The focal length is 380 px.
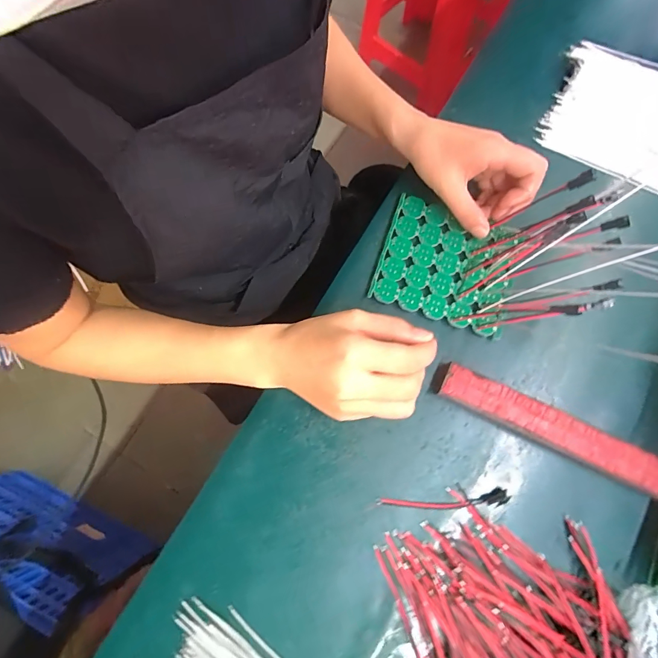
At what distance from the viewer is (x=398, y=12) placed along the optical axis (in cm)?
127.4

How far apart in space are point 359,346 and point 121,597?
23.67 inches

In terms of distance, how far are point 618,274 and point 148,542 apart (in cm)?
106.0

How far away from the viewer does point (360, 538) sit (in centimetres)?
29.6

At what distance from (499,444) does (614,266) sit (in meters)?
0.16

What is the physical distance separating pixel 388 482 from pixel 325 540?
0.07 metres

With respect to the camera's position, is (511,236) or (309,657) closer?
(309,657)

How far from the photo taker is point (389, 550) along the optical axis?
0.29 meters

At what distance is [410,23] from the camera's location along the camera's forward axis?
4.284 ft

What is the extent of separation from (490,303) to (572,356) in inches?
3.55

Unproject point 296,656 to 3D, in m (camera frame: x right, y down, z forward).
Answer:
(-0.023, 0.233, 0.275)

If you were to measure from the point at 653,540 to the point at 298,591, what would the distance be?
274 mm

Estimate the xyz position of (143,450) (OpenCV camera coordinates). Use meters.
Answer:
(-0.475, 0.309, 0.992)

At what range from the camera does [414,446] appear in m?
0.32

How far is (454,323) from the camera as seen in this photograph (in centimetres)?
32.7

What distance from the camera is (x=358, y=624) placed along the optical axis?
28.1cm

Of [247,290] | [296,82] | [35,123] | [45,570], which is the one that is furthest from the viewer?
[45,570]

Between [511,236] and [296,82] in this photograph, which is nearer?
[296,82]

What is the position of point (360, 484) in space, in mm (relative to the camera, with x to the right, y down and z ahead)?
(26, 124, 305)

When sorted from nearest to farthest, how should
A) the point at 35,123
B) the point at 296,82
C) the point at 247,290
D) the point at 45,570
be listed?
the point at 35,123 < the point at 296,82 < the point at 247,290 < the point at 45,570

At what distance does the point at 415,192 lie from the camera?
0.36 metres

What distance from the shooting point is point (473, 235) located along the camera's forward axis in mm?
342

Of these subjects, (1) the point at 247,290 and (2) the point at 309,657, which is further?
(1) the point at 247,290
